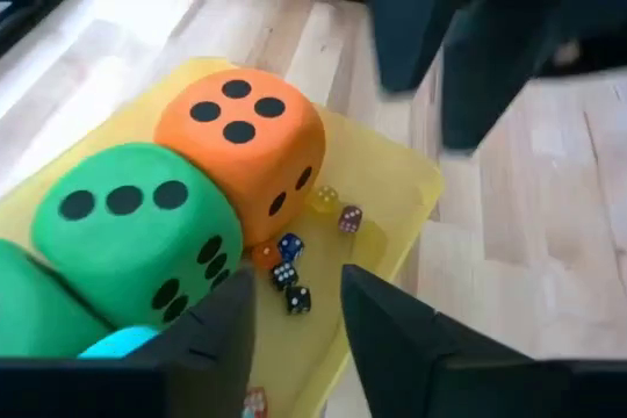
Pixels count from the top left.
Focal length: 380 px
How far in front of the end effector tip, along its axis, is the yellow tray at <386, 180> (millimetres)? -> Roughly 154 mm ahead of the tips.
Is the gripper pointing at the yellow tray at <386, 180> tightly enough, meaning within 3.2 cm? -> No.
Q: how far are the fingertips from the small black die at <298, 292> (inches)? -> 4.7 in from the fingertips.
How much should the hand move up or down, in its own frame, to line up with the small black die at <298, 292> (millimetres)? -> It's 66 mm down in the gripper's frame.
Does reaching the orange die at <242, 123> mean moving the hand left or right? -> Looks like left.
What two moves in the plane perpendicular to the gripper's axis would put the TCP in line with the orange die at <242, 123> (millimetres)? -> The gripper should go 24 mm left and 31 mm up.
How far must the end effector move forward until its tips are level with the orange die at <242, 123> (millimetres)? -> 109 mm more.
